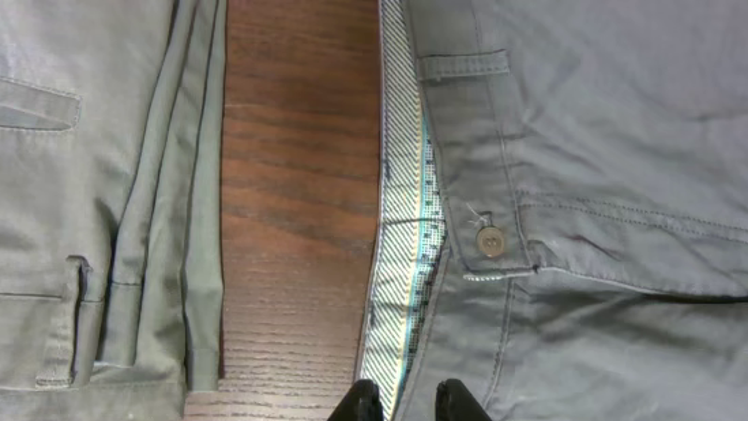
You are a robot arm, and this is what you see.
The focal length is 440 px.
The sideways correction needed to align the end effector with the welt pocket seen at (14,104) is 16 cm to the left.
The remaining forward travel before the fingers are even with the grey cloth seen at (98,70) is 12 cm.
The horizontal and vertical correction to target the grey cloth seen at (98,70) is 13 cm to the left and 6 cm up.
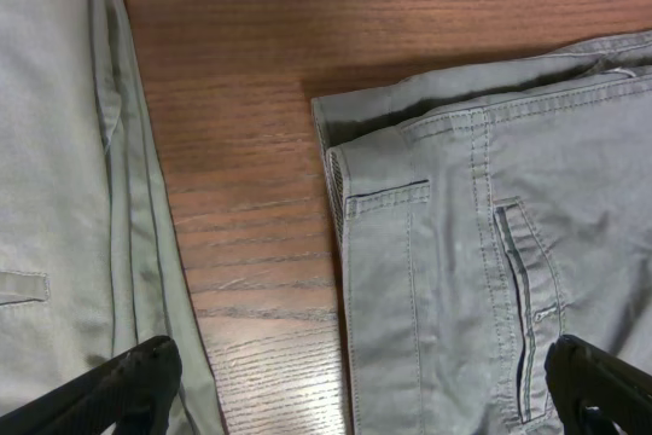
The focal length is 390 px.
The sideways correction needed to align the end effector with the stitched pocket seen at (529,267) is 9 cm to the right.
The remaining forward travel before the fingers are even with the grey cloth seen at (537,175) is 14 cm.
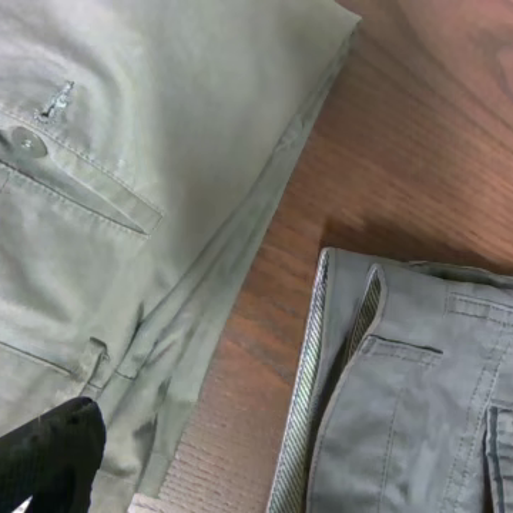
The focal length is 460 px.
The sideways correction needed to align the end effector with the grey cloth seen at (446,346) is 7 cm to the right.
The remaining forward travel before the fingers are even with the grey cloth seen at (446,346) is 14 cm.
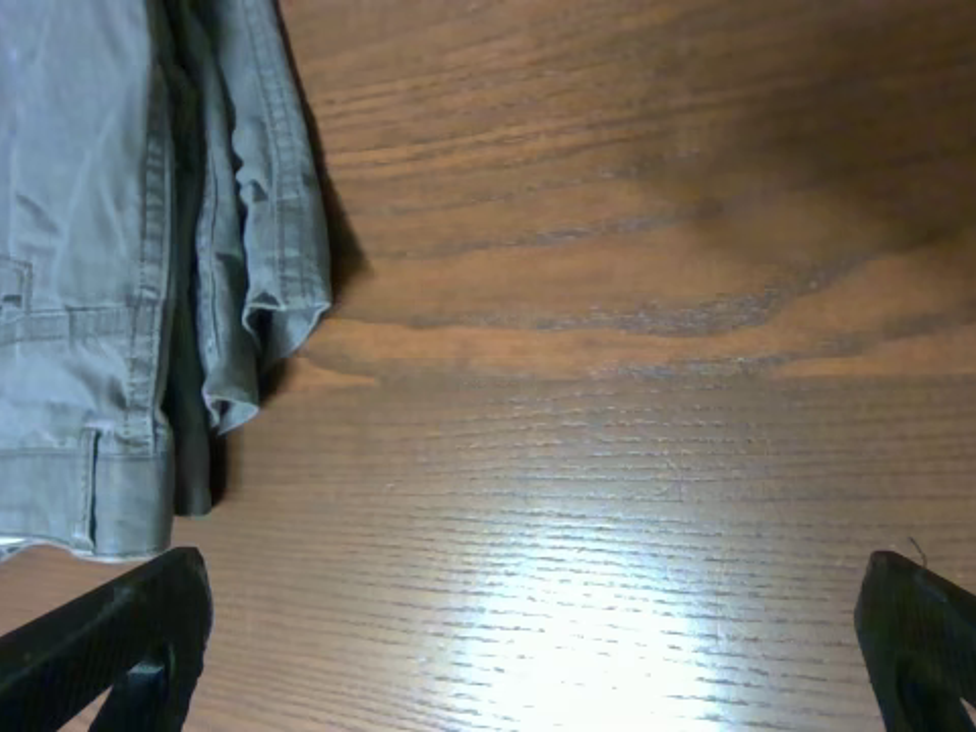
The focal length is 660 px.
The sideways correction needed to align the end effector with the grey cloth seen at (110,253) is 18 cm to the left.
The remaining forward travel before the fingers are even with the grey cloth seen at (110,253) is 19 cm.
